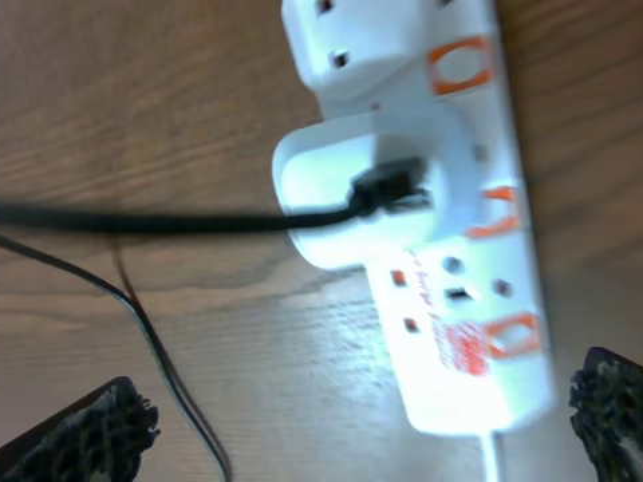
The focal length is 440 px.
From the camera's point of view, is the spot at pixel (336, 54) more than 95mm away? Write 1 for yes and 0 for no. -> 1
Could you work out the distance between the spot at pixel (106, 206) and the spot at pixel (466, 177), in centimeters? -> 20.1cm
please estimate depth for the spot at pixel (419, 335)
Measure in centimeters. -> 18.5cm
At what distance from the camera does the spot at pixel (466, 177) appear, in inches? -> 5.1in
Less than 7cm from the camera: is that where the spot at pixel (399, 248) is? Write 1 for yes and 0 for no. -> 0
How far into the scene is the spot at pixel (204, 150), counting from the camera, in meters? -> 0.216m
